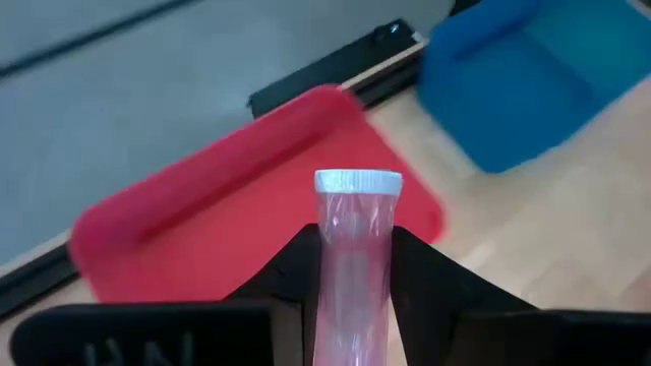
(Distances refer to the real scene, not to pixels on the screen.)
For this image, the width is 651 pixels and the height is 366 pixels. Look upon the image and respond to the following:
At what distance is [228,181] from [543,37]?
339mm

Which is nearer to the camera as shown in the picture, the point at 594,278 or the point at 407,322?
the point at 407,322

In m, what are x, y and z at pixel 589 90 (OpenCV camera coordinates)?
(0.248, -0.092, 0.310)

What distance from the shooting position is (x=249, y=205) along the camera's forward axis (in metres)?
0.244

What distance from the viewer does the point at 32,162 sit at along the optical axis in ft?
3.017

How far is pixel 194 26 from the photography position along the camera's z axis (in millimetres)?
1133

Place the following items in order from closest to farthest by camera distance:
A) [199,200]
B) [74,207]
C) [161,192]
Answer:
[161,192] → [199,200] → [74,207]

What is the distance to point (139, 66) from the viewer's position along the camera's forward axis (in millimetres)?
1060

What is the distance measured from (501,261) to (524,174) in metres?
0.080

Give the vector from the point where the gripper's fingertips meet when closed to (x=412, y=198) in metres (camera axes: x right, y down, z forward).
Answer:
(0.045, -0.012, 0.105)

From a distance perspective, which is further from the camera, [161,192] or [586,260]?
[586,260]

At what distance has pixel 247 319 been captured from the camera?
0.116 ft

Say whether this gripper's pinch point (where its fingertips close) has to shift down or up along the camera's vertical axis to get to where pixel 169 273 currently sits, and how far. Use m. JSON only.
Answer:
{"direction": "down", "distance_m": 0.040}

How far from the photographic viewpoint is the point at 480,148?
0.266 metres

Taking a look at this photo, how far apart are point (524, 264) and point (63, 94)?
1273 millimetres

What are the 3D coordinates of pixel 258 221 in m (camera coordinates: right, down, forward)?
(-0.051, 0.025, 0.242)

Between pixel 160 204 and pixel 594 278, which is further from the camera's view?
pixel 594 278

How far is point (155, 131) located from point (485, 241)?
990mm

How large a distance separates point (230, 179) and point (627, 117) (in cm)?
36.0

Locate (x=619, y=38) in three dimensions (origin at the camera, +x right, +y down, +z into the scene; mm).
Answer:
(258, -132, 289)

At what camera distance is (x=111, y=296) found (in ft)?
0.602

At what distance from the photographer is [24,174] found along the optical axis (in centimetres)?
90.6

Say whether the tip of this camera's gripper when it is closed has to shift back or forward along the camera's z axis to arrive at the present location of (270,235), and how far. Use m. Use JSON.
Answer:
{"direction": "forward", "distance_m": 0.129}

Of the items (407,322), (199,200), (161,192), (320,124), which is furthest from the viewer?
(320,124)

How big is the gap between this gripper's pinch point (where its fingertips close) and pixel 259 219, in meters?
0.146

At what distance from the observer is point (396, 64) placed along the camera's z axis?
0.293 m

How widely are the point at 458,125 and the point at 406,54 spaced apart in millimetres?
81
